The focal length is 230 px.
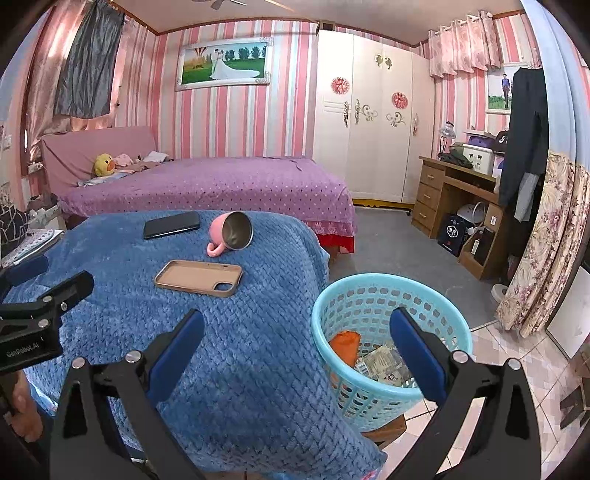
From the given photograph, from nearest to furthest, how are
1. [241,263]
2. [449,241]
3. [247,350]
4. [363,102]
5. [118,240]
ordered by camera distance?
[247,350], [241,263], [118,240], [449,241], [363,102]

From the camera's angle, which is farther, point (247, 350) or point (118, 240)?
point (118, 240)

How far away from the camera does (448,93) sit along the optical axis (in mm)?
1863

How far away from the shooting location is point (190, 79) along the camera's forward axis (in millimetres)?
2288

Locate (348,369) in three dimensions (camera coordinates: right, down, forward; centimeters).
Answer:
(5.7, 13.6, 21.2)

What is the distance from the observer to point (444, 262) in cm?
149.1

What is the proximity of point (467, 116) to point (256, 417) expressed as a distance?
2.919 m

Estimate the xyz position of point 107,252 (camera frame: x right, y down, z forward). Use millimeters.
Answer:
(-442, 24, 399)

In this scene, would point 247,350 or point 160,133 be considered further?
point 160,133

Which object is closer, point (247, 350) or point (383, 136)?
point (247, 350)

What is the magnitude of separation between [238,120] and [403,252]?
2.559 metres

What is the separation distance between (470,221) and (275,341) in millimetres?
1988

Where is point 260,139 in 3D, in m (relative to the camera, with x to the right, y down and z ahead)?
(-0.473, -1.386, 2.807)

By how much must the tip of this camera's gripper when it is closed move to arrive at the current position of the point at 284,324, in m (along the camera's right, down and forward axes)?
(-0.015, 0.068, 0.150)

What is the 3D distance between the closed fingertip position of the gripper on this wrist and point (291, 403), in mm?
136

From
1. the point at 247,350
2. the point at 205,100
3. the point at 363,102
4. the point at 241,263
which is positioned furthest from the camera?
the point at 205,100

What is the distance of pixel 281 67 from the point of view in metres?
2.377

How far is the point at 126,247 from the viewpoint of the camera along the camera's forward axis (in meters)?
0.430

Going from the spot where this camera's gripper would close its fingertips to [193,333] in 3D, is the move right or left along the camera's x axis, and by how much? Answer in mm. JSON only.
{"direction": "left", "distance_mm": 50}

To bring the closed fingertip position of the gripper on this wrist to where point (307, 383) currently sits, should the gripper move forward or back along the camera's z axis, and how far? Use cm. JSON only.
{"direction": "forward", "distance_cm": 7.7}

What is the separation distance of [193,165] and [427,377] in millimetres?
2236

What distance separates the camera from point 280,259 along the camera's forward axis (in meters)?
0.417

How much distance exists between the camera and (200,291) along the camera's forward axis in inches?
12.60

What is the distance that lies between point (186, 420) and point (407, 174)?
2994 mm

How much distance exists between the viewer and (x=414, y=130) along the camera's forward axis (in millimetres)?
2295

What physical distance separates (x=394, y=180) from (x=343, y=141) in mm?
804

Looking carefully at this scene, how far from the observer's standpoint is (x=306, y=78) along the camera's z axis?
2.475m
